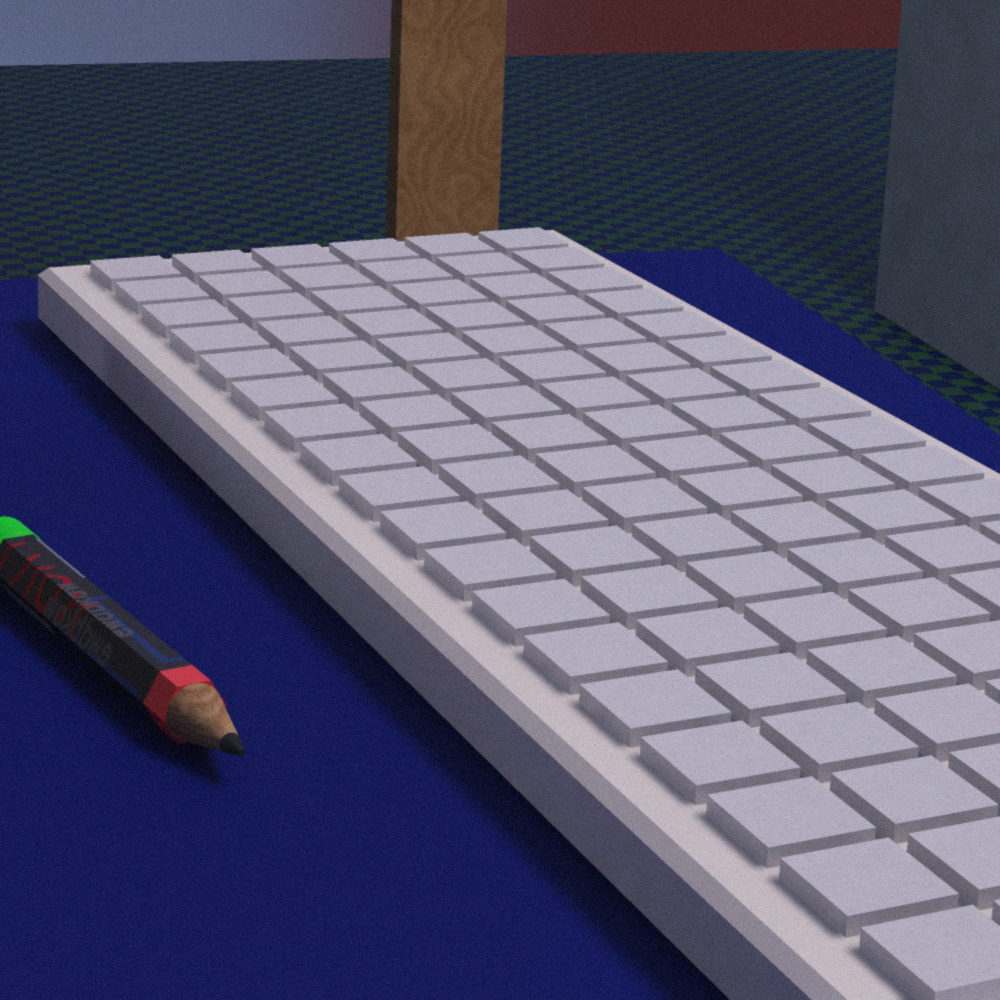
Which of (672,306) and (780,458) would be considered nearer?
(780,458)

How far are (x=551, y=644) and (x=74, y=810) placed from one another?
0.243 feet

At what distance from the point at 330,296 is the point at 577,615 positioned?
0.600 ft

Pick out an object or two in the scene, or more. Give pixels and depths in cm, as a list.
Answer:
- keyboard [618, 575]: 42.2 cm

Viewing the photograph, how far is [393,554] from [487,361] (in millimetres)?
102

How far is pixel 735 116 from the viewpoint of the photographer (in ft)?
14.921

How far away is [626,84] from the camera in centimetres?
478.2

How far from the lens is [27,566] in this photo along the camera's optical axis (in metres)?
0.437

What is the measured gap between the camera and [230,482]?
48.7cm

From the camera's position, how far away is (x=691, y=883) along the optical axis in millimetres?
336

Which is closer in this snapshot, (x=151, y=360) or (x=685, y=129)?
(x=151, y=360)

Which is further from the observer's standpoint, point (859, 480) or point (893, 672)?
point (859, 480)

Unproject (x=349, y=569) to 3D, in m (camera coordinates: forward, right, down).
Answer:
(0.435, -0.025, 0.011)

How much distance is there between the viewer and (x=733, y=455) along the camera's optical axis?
481mm

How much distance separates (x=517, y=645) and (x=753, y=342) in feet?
0.580

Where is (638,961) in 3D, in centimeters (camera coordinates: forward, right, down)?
(34.1, 1.8, 5.9)

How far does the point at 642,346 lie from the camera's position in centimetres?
54.4

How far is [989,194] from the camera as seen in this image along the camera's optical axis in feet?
10.112
